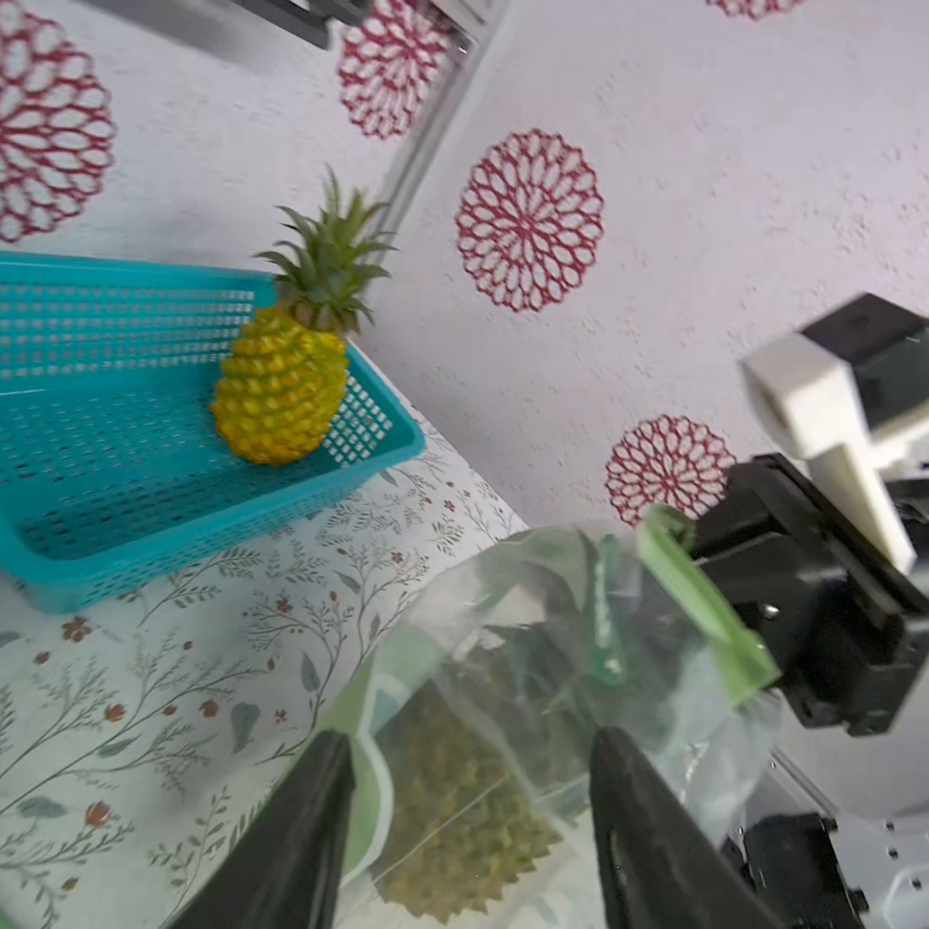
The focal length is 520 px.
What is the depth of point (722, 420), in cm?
64.6
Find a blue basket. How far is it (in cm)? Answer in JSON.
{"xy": [47, 365], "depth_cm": 43.6}
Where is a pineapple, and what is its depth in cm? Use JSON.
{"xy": [284, 372], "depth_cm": 46.4}
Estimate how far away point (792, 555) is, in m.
0.202
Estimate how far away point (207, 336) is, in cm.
55.0
